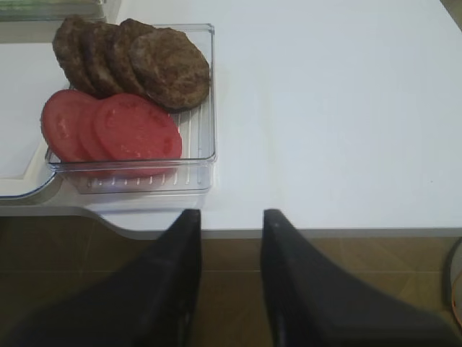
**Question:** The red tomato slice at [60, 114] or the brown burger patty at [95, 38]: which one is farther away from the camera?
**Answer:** the brown burger patty

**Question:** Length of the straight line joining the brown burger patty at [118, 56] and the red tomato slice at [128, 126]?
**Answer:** roughly 2.9 inches

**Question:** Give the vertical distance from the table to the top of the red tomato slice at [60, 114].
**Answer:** roughly 2.6 inches

